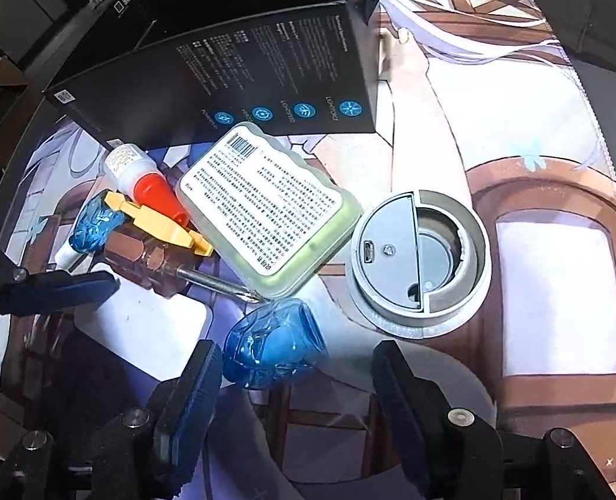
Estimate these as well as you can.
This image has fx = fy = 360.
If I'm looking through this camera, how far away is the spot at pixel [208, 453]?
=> 12.8 centimeters
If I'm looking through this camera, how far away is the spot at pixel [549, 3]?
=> 17.6 centimeters
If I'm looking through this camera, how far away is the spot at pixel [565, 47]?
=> 15.6 centimeters
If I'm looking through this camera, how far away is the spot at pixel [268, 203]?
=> 14.4 centimeters
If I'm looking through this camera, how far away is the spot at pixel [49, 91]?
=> 15.0 centimeters
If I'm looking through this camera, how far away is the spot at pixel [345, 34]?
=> 11.4 centimeters
